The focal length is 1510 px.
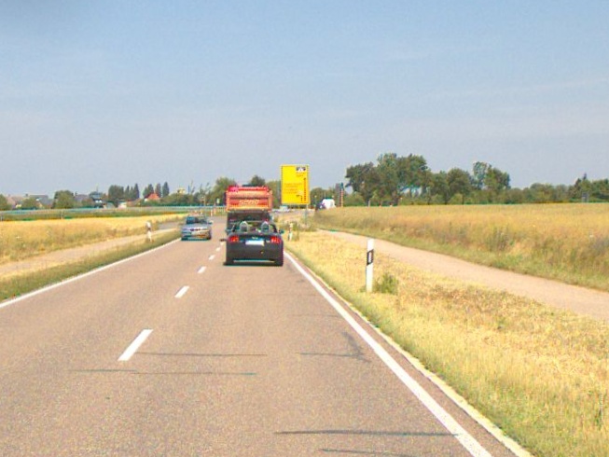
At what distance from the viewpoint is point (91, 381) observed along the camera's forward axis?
13770 mm

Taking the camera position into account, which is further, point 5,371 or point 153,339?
point 153,339

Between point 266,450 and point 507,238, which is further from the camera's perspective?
point 507,238

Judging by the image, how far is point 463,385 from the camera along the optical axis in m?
13.5

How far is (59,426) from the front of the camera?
10.8 metres

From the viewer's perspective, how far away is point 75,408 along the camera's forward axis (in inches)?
463

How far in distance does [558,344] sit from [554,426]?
7784mm

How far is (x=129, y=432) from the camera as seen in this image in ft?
34.7

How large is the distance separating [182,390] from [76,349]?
4215mm

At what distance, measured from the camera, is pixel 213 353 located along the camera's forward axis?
16.6 meters

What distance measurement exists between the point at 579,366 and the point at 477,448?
541cm

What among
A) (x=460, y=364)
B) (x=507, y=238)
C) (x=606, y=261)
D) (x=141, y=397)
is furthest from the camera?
(x=507, y=238)

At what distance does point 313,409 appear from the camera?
1196 centimetres

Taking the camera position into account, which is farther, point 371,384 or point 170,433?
point 371,384

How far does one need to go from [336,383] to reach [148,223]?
64978 mm

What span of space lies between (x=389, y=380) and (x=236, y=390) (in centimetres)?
186

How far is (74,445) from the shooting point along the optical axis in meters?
9.99

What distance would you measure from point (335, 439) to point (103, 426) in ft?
5.62

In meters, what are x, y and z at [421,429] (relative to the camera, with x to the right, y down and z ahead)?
(0.84, 1.38, 10.91)

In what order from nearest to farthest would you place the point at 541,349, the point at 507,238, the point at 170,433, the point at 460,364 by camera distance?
the point at 170,433 → the point at 460,364 → the point at 541,349 → the point at 507,238

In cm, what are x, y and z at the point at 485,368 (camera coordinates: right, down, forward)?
(171, 127, 1426)

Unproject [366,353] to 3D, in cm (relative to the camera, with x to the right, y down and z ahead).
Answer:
(71, 135, 1704)

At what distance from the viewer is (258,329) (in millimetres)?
20011
